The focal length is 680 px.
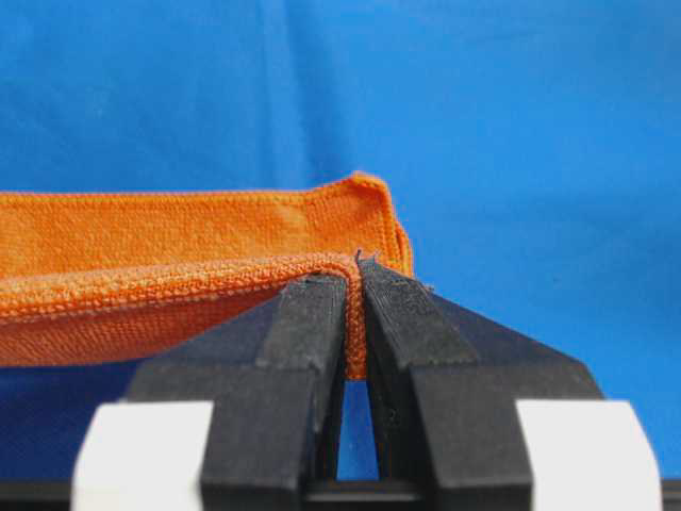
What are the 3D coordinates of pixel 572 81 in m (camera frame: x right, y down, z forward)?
(0.108, -0.075, 0.299)

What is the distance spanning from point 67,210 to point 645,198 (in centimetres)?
22.4

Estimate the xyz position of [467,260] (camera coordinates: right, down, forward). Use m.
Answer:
(0.053, 0.003, 0.258)

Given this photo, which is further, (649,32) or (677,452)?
(649,32)

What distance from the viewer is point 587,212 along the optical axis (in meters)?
0.270

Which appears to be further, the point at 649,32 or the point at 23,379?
the point at 649,32

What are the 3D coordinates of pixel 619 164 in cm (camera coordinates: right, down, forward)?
(12.2, -3.6, 28.2)

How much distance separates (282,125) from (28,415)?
0.145 metres

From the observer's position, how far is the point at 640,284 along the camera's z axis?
0.258 meters

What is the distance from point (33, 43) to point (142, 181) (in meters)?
0.088

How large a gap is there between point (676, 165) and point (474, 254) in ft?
0.332

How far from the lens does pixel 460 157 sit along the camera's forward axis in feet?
0.912

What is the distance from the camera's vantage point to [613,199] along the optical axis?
0.899ft

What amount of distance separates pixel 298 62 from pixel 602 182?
138 millimetres

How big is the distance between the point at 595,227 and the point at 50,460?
21.5 centimetres

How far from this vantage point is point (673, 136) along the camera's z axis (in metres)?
0.290

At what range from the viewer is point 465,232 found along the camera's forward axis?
0.862ft

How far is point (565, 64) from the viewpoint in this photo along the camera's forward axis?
0.304m

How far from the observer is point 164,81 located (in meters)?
0.286

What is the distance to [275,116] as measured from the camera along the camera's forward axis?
0.281m
